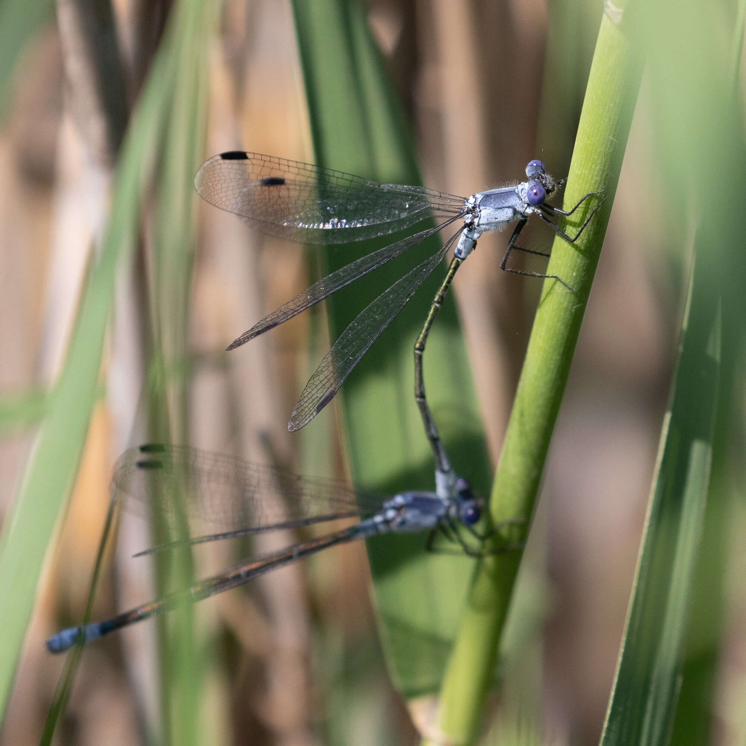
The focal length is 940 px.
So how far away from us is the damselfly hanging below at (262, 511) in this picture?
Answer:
The camera is 4 inches from the damselfly hanging below at (262, 511).
